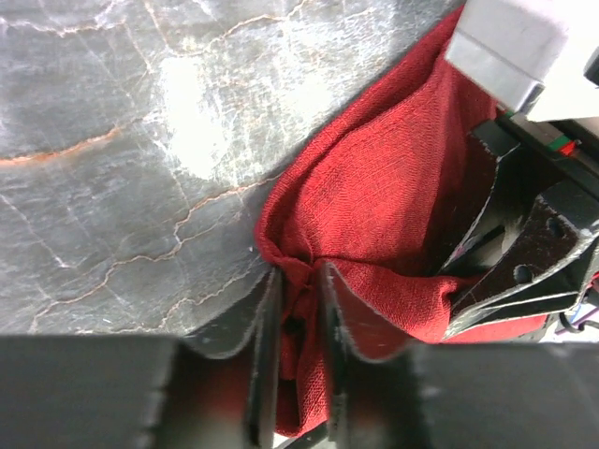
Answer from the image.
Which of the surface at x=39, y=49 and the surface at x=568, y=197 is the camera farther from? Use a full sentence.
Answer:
Between the surface at x=39, y=49 and the surface at x=568, y=197, the one lying at greater depth is the surface at x=568, y=197.
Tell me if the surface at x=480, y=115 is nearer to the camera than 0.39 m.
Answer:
Yes.
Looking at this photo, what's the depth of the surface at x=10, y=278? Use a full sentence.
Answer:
As far as I can tell, the surface at x=10, y=278 is 0.099 m from the camera.
